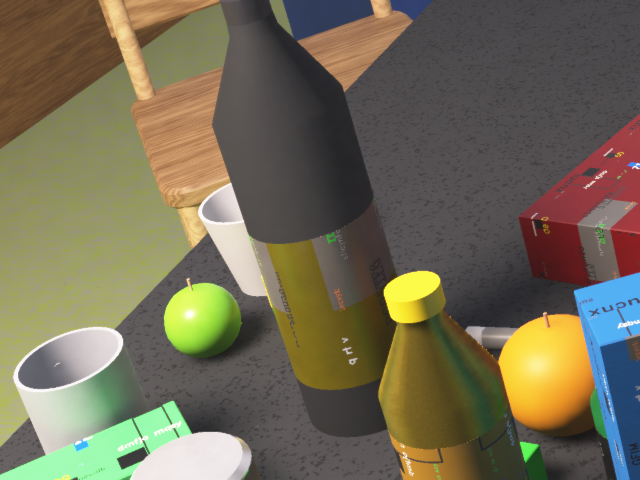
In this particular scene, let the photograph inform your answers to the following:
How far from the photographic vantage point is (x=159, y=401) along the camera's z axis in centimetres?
115.4

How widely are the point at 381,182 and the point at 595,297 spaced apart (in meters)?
0.667

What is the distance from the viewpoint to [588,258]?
1.114 metres

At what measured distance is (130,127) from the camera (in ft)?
11.602

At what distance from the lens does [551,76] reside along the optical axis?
1.507 m

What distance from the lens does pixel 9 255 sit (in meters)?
3.063

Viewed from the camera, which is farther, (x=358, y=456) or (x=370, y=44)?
(x=370, y=44)

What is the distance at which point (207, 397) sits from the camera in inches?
44.85

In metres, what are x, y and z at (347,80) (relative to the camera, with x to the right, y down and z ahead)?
(0.038, -0.220, 2.086)

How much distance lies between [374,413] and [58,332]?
1.741 m

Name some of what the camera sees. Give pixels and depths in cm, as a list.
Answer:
- bottle (307, 217): 96.2 cm

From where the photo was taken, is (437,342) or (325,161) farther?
(325,161)

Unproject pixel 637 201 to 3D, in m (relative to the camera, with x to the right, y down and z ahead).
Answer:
(0.233, -0.028, 1.109)

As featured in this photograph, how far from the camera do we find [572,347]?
3.075 ft

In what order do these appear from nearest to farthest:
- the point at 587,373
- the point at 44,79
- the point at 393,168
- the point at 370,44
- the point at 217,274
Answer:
the point at 587,373, the point at 217,274, the point at 393,168, the point at 370,44, the point at 44,79

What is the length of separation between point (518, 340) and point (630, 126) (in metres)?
0.334

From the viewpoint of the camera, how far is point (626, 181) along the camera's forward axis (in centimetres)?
114.2

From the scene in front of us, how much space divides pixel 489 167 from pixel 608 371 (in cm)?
66.7
